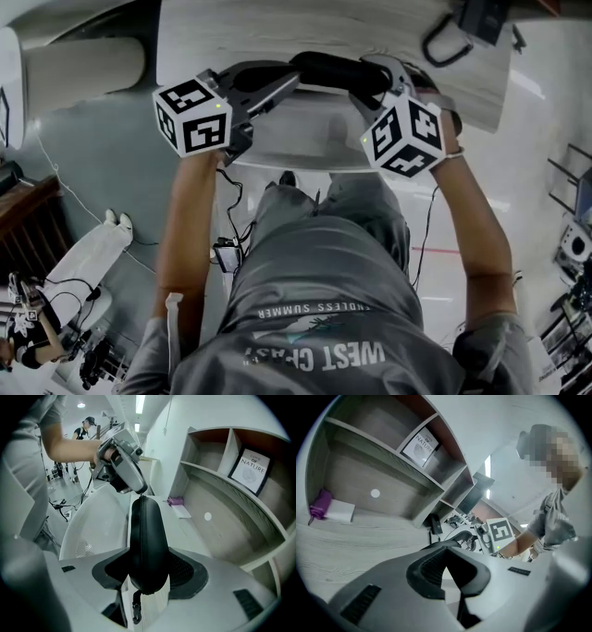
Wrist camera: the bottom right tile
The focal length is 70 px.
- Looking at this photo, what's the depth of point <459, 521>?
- 3.534 m
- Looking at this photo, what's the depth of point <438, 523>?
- 0.658 m
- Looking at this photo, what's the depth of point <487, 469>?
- 1.709 m
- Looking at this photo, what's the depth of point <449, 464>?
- 0.431 m
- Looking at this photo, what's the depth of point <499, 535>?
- 0.151 m
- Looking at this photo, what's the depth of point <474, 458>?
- 0.532 m
